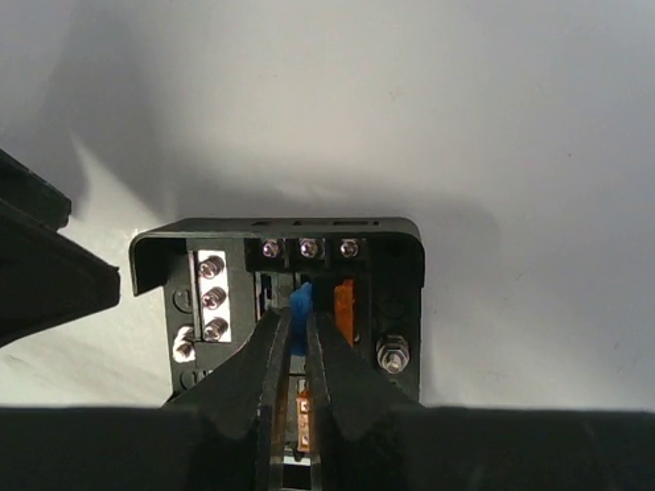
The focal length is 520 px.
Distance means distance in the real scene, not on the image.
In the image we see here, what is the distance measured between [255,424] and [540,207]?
12.5cm

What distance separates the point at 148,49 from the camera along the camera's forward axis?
17.0 cm

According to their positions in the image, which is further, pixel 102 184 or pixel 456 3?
pixel 102 184

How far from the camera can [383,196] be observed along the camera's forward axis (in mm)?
169

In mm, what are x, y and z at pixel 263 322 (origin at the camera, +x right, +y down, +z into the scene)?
(-16, 19, 127)

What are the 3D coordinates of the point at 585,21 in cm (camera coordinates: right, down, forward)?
(7.4, -6.4, 15.2)

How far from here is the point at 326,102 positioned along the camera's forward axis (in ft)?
0.543

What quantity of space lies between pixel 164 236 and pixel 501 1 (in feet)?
0.388

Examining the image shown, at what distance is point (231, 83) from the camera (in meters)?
0.169

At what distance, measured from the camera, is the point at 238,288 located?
14.8cm

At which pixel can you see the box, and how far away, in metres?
(404, 279), 0.145 metres

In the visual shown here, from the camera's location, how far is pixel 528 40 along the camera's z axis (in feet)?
0.507

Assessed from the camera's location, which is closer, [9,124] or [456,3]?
[456,3]

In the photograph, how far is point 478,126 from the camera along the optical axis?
16.1 centimetres

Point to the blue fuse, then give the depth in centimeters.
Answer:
(300, 304), 13.9 centimeters

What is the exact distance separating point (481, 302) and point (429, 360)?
0.026 meters

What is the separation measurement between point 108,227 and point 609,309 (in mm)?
171

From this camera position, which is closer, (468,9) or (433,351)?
(468,9)

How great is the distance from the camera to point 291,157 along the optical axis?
0.171 meters
